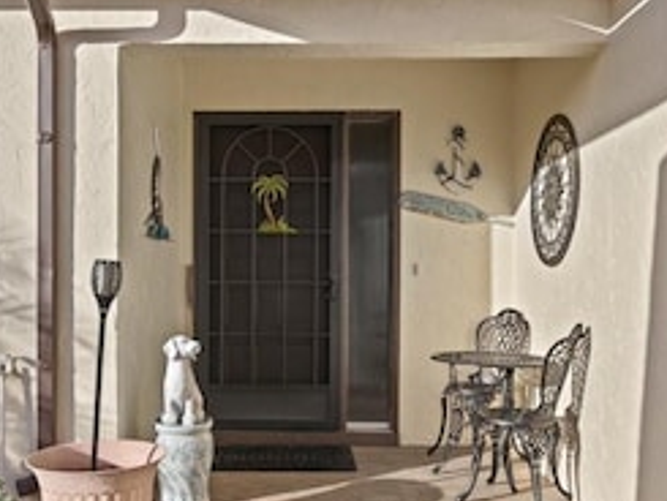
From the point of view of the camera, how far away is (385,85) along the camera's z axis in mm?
5339

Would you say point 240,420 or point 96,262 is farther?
point 240,420

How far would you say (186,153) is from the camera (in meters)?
5.26

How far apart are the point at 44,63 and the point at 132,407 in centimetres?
165

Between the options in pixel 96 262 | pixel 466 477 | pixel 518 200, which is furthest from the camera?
pixel 518 200

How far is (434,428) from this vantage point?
5.20m

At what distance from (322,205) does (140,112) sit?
1827 millimetres

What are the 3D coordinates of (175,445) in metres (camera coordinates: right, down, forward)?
(-0.73, 0.90, 3.55)

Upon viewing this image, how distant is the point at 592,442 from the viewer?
3.78m

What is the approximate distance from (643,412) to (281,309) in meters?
2.86

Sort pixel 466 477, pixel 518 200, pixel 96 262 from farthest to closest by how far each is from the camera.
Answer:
1. pixel 518 200
2. pixel 466 477
3. pixel 96 262

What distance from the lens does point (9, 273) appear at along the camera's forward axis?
3.56 meters

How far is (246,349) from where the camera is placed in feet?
18.4

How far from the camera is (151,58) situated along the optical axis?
3947 millimetres

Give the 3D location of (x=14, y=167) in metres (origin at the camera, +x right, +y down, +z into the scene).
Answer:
(-1.47, -0.37, 3.59)

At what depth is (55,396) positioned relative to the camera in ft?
11.5

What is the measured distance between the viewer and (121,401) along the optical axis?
3612 millimetres

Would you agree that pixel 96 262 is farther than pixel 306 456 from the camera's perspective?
No

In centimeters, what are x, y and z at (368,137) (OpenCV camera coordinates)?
(22, -75, 545)

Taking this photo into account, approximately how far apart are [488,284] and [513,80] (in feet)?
4.36

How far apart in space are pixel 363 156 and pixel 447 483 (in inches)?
90.0

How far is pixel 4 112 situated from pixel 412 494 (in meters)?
2.73
